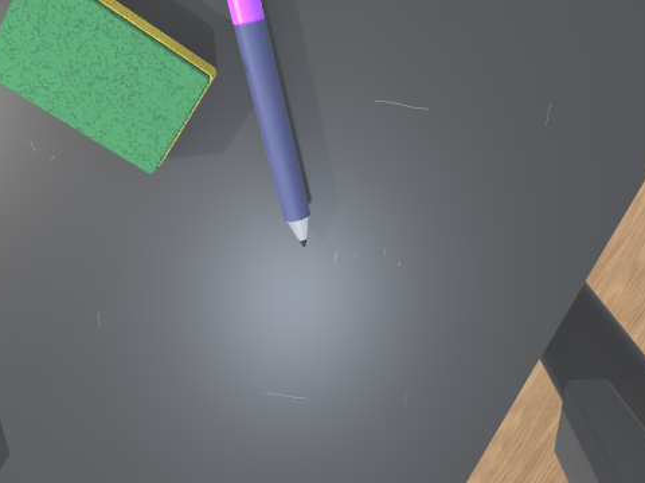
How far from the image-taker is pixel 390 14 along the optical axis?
0.317 m

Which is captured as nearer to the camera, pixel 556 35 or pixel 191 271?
pixel 556 35

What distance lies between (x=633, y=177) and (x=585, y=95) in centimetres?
6.0

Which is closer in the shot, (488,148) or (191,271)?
(488,148)

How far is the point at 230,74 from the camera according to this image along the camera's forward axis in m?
0.330

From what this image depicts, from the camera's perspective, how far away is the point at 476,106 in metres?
0.338

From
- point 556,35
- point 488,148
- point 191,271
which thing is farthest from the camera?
point 191,271

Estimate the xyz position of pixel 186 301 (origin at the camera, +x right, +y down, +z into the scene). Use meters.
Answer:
(-0.086, 0.038, 0.390)

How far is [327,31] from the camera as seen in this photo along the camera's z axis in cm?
32.1

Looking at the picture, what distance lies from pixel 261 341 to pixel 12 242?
16.3 centimetres

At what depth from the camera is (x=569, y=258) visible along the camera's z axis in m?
0.378

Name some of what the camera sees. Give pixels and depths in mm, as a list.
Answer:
- sponge [101, 73]: 304 mm
- marker [272, 112]: 323 mm

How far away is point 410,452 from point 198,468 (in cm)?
15.5

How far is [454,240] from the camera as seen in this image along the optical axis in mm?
373

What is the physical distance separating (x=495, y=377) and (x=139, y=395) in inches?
9.58

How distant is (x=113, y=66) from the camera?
0.302 metres

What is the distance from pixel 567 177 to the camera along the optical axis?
355 millimetres

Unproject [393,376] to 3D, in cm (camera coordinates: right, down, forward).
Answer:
(4.8, 9.2, 41.6)
